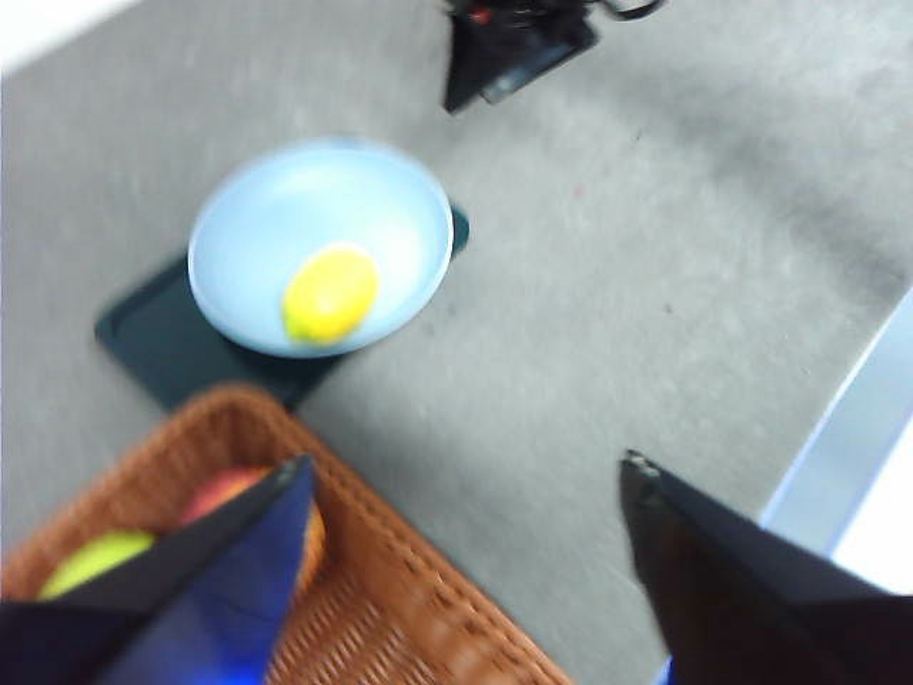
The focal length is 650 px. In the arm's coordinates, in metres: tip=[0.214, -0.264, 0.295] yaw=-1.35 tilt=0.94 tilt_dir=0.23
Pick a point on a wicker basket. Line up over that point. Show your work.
Wicker basket: at (357, 585)
Spot straight below the gripper: (476, 652)
Offset right in the image ≈ -0.071 m
Offset up in the image ≈ 0.041 m
Image right, in the arm's axes = (cos(yaw), sin(yaw)) = (cos(-1.35), sin(-1.35)) = (0.219, -0.976)
Image up, in the arm's axes = (-sin(yaw), cos(yaw)) = (0.976, 0.219)
Move = offset right · image right + offset up · image up = -0.071 · (0.219, -0.976) + 0.041 · (0.976, 0.219) = (0.024, 0.078) m
New position = tip + move = (0.214, -0.264) + (0.024, 0.078) = (0.238, -0.186) m
Length of the move = √(0.024² + 0.078²) = 0.082 m
Lined up to begin with (within 0.02 m)? 0.082 ≥ 0.02, so no
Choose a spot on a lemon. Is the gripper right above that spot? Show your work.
Lemon: at (330, 294)
Spot straight below the gripper: (476, 652)
Offset right in the image ≈ -0.099 m
Offset up in the image ≈ 0.229 m
Image right, in the arm's axes = (cos(yaw), sin(yaw)) = (cos(-1.35), sin(-1.35)) = (0.219, -0.976)
Image up, in the arm's axes = (-sin(yaw), cos(yaw)) = (0.976, 0.219)
Move = offset right · image right + offset up · image up = -0.099 · (0.219, -0.976) + 0.229 · (0.976, 0.219) = (0.202, 0.147) m
New position = tip + move = (0.214, -0.264) + (0.202, 0.147) = (0.416, -0.117) m
Length of the move = √(0.202² + 0.147²) = 0.250 m
Lined up (within 0.02 m)? 0.250 ≥ 0.02, so no
